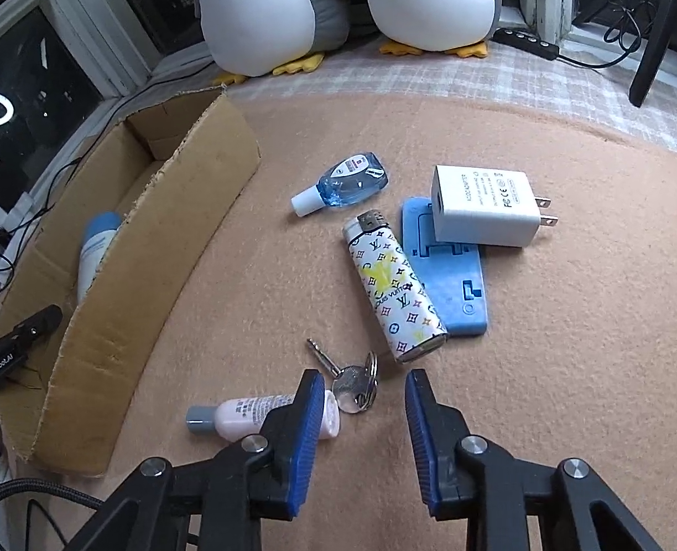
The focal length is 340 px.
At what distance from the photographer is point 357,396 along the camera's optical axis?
14.0 centimetres

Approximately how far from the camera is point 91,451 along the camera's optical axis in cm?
14.2

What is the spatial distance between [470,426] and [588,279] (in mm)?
90

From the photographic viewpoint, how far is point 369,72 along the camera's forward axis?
0.275 meters

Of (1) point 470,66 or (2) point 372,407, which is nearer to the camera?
(2) point 372,407

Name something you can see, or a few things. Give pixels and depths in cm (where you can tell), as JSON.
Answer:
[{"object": "keys", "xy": [354, 383], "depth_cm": 14.3}, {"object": "small pink bottle", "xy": [246, 413], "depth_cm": 13.1}, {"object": "patterned lighter", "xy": [395, 289], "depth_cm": 14.1}, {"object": "tan blanket", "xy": [611, 377], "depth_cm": 10.8}, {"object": "white wall charger", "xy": [484, 206], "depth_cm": 13.6}, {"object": "clear blue dropper bottle", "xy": [343, 184]}]

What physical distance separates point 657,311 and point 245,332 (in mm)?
214

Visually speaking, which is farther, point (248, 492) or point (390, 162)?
point (390, 162)

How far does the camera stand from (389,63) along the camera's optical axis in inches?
10.89

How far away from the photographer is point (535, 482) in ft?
0.194

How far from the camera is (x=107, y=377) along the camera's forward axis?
15.2 centimetres

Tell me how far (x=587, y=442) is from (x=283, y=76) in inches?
15.61

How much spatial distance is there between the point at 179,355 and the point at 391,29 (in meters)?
0.318

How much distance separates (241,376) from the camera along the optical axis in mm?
162

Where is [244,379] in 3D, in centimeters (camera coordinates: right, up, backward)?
(-4.7, -5.1, -16.0)

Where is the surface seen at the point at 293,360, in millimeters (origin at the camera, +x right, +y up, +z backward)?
(-21, -40, -158)

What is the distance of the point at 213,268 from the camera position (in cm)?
20.3

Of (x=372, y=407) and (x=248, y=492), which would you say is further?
(x=372, y=407)
